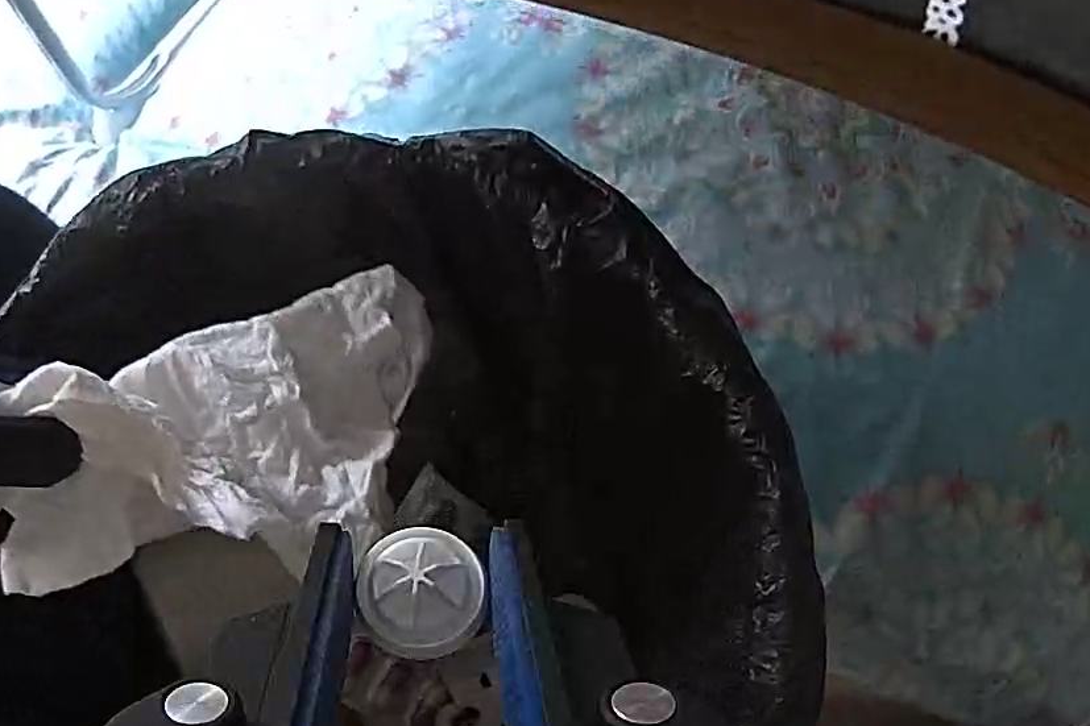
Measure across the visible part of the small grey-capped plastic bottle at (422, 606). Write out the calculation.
Real size: about 2.1 cm
Opposite edges: (422, 527), (422, 662)
Size in the image = 662 - 527 = 135 px
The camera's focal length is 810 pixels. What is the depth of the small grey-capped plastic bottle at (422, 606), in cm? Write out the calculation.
Depth = focal length * real size / size in the image = 810 * 2.1 / 135 = 12.6 cm
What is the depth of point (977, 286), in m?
0.283
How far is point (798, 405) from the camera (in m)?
0.293
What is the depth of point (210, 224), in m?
0.202
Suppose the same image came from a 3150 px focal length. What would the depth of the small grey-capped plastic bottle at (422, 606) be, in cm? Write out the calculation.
Depth = focal length * real size / size in the image = 3150 * 2.1 / 135 = 49.0 cm
